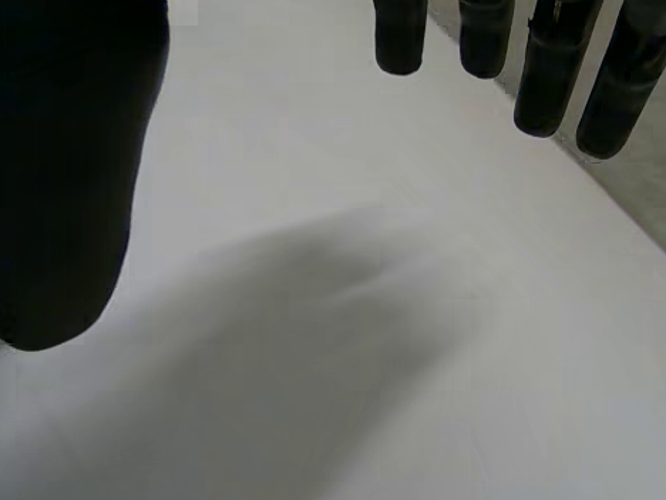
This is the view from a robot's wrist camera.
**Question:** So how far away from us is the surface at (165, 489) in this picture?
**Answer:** That's 164mm.

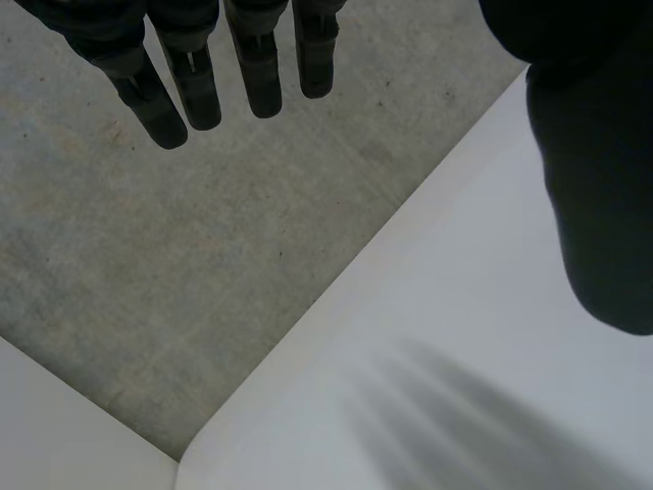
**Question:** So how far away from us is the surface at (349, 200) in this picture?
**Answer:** That's 697mm.

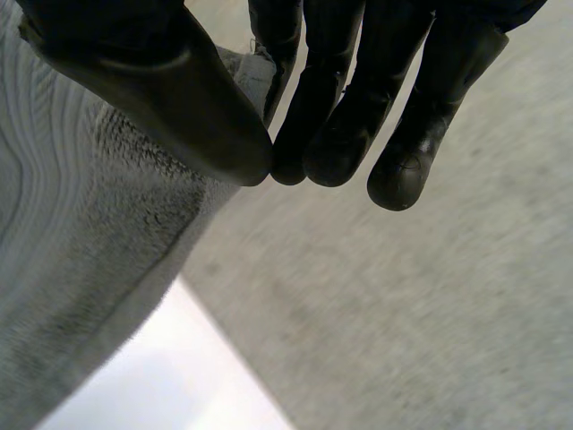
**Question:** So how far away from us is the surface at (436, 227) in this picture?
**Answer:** That's 626mm.

